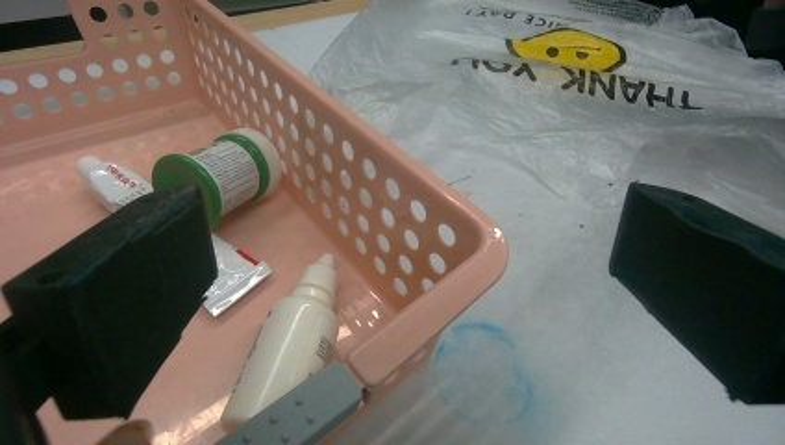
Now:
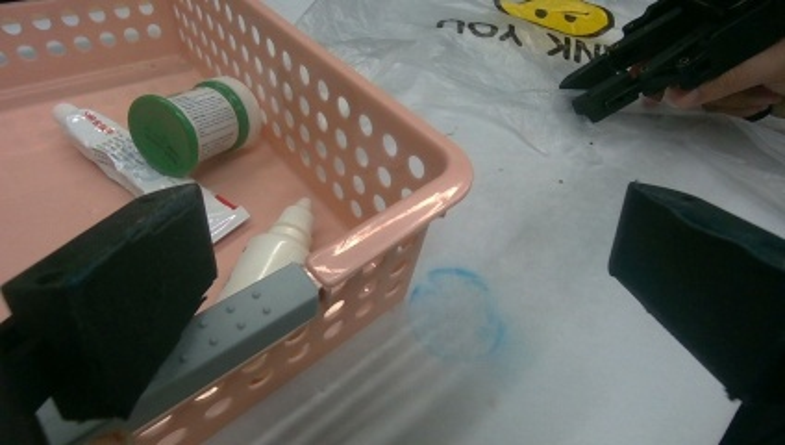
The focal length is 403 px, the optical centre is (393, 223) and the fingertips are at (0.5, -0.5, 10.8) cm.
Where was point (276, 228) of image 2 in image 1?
[300, 290]
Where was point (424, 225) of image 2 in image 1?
[465, 308]
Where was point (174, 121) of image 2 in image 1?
[198, 179]
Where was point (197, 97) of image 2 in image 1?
[219, 153]
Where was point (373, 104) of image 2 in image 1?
[400, 170]
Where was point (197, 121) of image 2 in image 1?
[220, 178]
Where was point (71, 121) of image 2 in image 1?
[95, 175]
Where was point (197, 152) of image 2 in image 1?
[220, 209]
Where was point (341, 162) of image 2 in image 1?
[365, 219]
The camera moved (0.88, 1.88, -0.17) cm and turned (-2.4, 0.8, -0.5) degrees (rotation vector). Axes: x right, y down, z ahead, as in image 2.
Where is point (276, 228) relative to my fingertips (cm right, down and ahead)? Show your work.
In image 1: (300, 290)
Lens distortion: small
Corrected for the turn = (300, 290) rotated by (2.4, -0.8, 0.5) degrees = (294, 272)
Shift in y = 272 - 228 = 44 px
Pixels from centre = 272 - 223 = 49 px
Depth = (focal length × move down - pixels from centre × move ahead) / shift = (403 × 1.88 - 49 × (-0.17)) / 44 = (757.64 - (-8.33)) / 44 = 765.97 / 44 = 17.4 cm
Right of the camera = (x - centre x) × depth / focal length = (276 - 393) × 17.4 / 403 = -5.1 cm
Down from the camera = (y - centre y) × depth / focal length = (228 - 223) × 17.4 / 403 = 0.2 cm
Offset = (right, down, depth) - fingertips = (-5.1, 0.2, 17.4) - (0.5, -0.5, 10.8) = (-5.6, 0.7, 6.6) cm
If I closed now, would that point be between the fingertips? no
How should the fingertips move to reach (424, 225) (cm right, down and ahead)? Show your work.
In image 1: (465, 308)
Lens distortion: small
Corrected for the turn = (465, 308) rotated by (2.4, -0.8, 0.5) degrees = (458, 291)
Shift in y = 291 - 225 = 66 px
Pixels from centre = 291 - 223 = 68 px
Depth = (focal length × move down - pixels from centre × move ahead) / shift = (403 × 1.88 - 68 × (-0.17)) / 66 = (757.64 - (-11.56)) / 66 = 769.2 / 66 = 11.7 cm
Right of the camera = (x - centre x) × depth / focal length = (424 - 393) × 11.7 / 403 = 0.9 cm
Down from the camera = (y - centre y) × depth / focal length = (225 - 223) × 11.7 / 403 = 0.1 cm
Offset = (right, down, depth) - fingertips = (0.9, 0.1, 11.7) - (0.5, -0.5, 10.8) = (0.4, 0.6, 0.9) cm
If I closed now, would that point be between the fingertips? maybe
